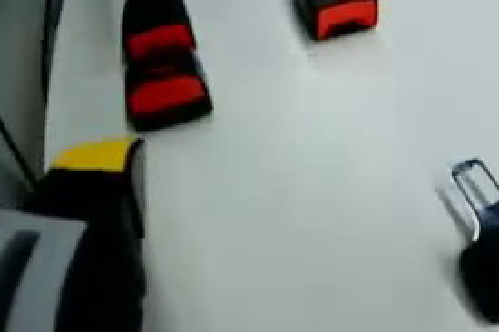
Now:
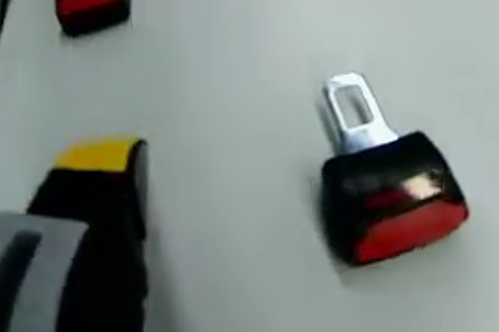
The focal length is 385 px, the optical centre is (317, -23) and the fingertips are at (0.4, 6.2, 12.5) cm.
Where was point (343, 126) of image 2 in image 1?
[476, 209]
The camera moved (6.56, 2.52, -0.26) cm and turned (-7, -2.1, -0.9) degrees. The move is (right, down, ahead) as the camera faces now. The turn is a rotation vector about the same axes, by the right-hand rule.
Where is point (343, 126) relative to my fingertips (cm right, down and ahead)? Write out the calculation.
Same point in image 1: (476, 209)
Lens distortion: too large to triangulate
Depth ≈ 16.7 cm
Right of the camera ≈ 1.2 cm
Down from the camera ≈ 6.8 cm
From the fingertips = (right, down, depth) − fingertips = (1.2, 6.8, 16.7) − (0.4, 6.2, 12.5) = (0.8, 0.6, 4.2) cm
If I closed now, would that point be between the fingertips? no
